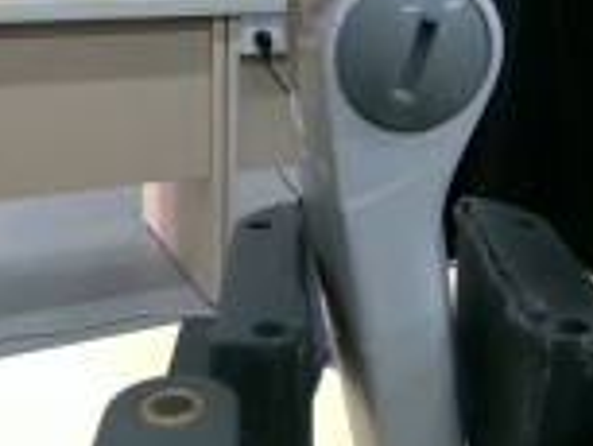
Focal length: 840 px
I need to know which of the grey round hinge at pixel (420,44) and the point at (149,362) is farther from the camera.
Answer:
The point at (149,362).
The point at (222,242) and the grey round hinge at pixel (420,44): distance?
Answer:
1852 millimeters.
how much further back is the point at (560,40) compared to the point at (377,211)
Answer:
1439 millimeters.
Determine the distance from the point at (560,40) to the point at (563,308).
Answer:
1549 millimeters.
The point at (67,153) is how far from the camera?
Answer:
1707 millimeters.
